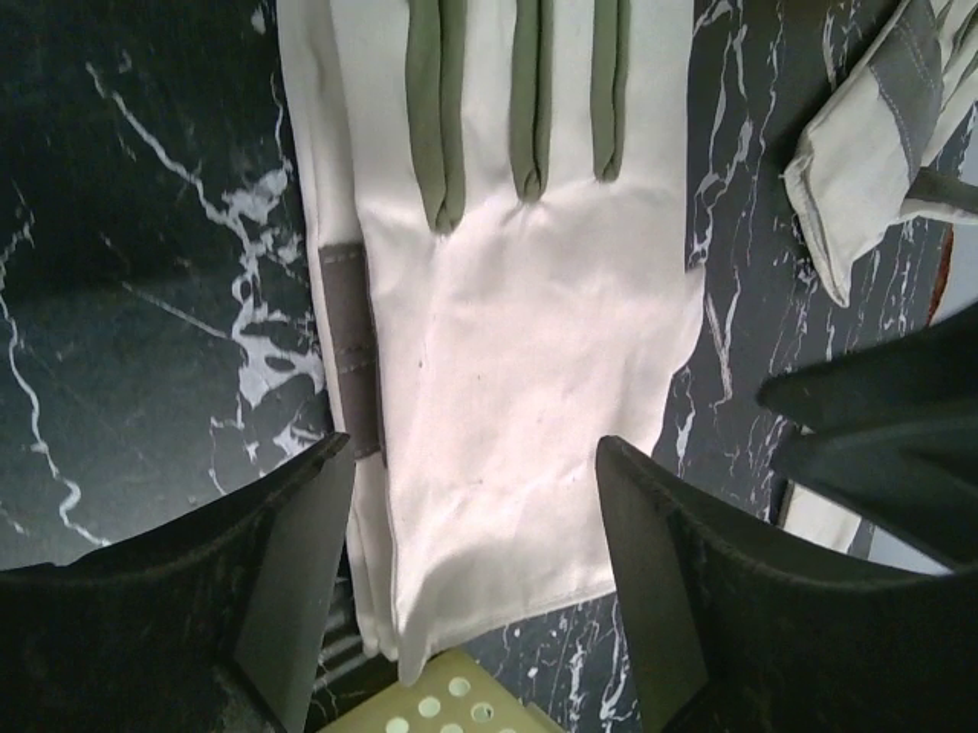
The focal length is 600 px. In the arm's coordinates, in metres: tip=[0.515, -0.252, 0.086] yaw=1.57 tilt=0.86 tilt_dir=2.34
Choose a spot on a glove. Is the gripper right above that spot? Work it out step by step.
Glove: pixel (908, 92)
Spot straight below the gripper: (385, 399)
Offset right in the picture ≈ 0.375 m
Offset up in the picture ≈ 0.116 m
Picture right, in the arm's axes = (cos(yaw), sin(yaw)) = (cos(1.57), sin(1.57)) = (0.001, 1.000)
Picture up, in the arm's axes = (-sin(yaw), cos(yaw)) = (-1.000, 0.001)
Move = offset right × picture right + offset up × picture up = 0.375 × (0.001, 1.000) + 0.116 × (-1.000, 0.001) = (-0.116, 0.375) m
Goal = tip + move = (0.515, -0.252) + (-0.116, 0.375) = (0.399, 0.123) m
Length of the move = √((-0.116)² + 0.375²) = 0.393 m
Lined up (within 0.02 m)? 0.393 ≥ 0.02, so no
